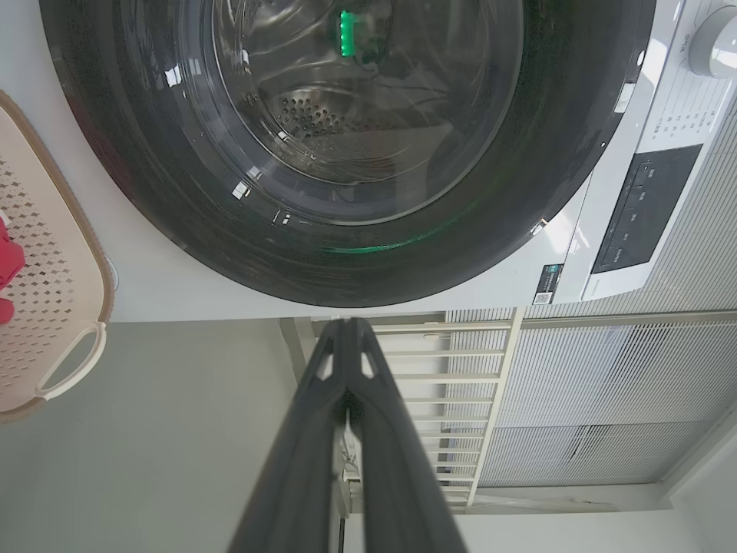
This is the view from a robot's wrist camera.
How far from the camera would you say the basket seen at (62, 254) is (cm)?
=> 41.8 centimeters
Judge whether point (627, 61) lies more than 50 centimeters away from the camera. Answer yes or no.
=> No
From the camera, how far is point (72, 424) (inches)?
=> 21.3 inches
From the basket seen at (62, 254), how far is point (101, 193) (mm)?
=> 97 millimeters
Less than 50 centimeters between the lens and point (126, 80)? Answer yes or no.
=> Yes
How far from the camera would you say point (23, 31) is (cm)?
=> 32.6 centimeters
